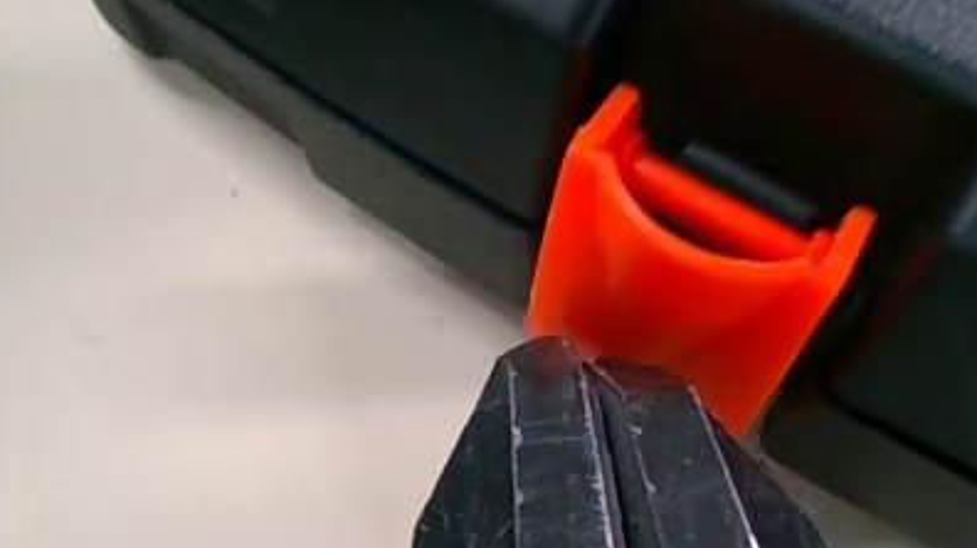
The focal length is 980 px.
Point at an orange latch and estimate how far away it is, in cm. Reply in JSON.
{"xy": [667, 275], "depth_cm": 9.1}
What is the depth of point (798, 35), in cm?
9.2
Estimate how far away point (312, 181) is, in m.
0.16
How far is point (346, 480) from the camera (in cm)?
13.9
